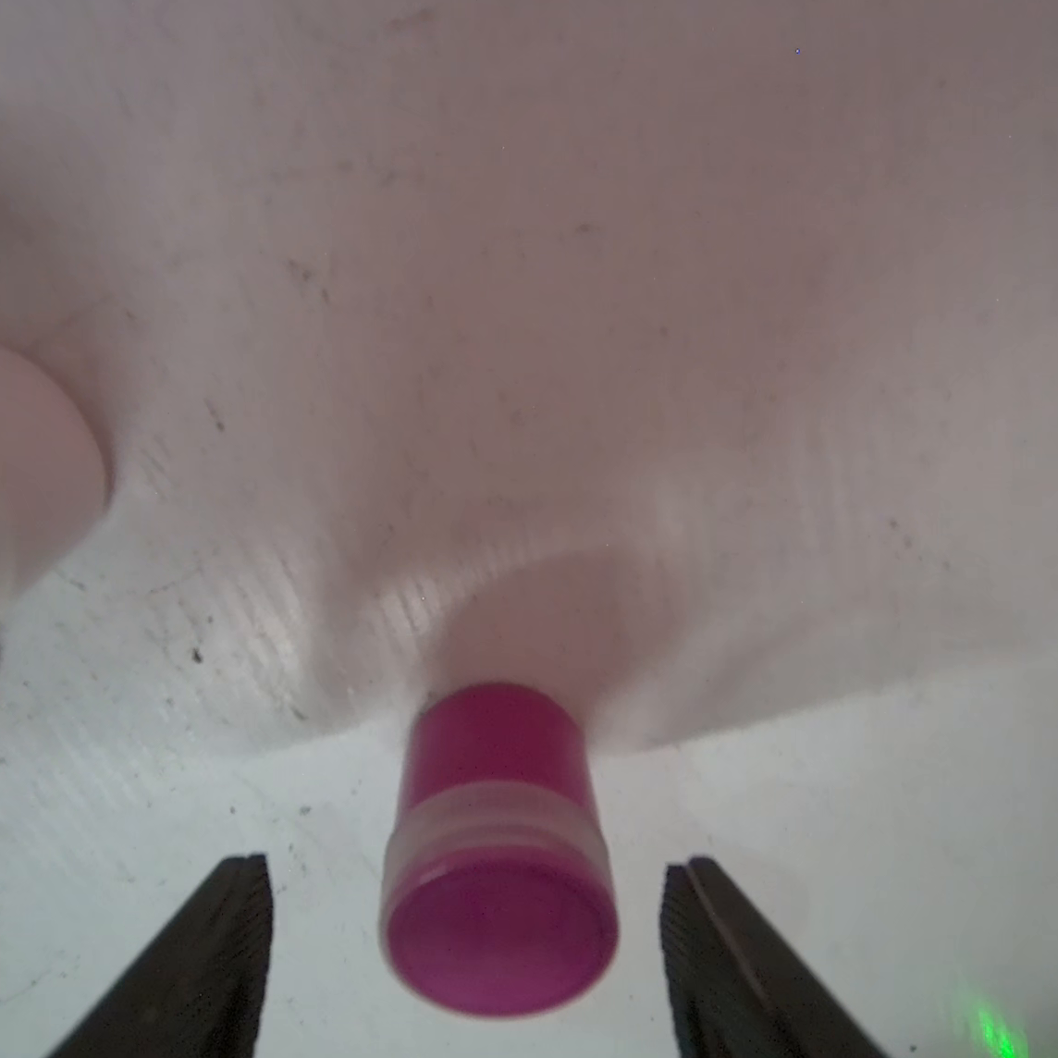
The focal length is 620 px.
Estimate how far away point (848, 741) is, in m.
0.114
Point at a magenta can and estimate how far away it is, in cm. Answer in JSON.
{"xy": [500, 929], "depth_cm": 8.5}
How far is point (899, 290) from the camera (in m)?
0.082
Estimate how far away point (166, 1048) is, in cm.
6.9
